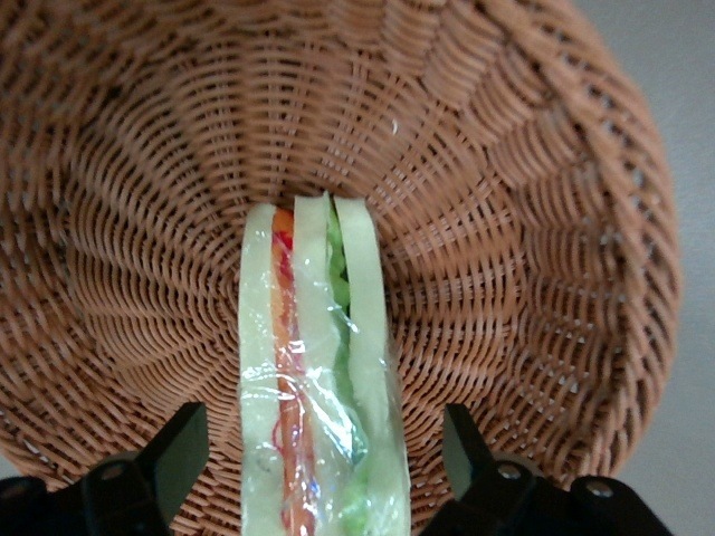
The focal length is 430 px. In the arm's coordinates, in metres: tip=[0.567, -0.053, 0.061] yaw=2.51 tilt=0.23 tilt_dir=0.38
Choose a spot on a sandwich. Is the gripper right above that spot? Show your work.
Sandwich: pixel (318, 381)
Going straight down, the gripper lands at: (328, 412)
Error right in the image ≈ 0.002 m
Error up in the image ≈ 0.028 m
Image right, in the arm's axes = (cos(yaw), sin(yaw)) = (cos(2.51), sin(2.51)) = (-0.807, 0.590)
Image up, in the arm's axes = (-sin(yaw), cos(yaw)) = (-0.590, -0.807)
Move = error right · image right + error up · image up = 0.002 · (-0.807, 0.590) + 0.028 · (-0.590, -0.807) = (-0.018, -0.021) m
New position = tip + move = (0.567, -0.053) + (-0.018, -0.021) = (0.549, -0.074) m
Distance to move = √((-0.018)² + (-0.021)²) = 0.028 m
Lined up (within 0.02 m)? 0.028 ≥ 0.02, so no
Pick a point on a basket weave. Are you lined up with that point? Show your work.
Basket weave: pixel (514, 223)
Going straight down, the gripper lands at: (328, 412)
Error right in the image ≈ 0.070 m
Error up in the image ≈ 0.064 m
Image right, in the arm's axes = (cos(yaw), sin(yaw)) = (cos(2.51), sin(2.51)) = (-0.807, 0.590)
Image up, in the arm's axes = (-sin(yaw), cos(yaw)) = (-0.590, -0.807)
Move = error right · image right + error up · image up = 0.070 · (-0.807, 0.590) + 0.064 · (-0.590, -0.807) = (-0.094, -0.010) m
New position = tip + move = (0.567, -0.053) + (-0.094, -0.010) = (0.473, -0.063) m
Distance to move = √((-0.094)² + (-0.010)²) = 0.095 m
Lined up (within 0.02 m)? 0.095 ≥ 0.02, so no
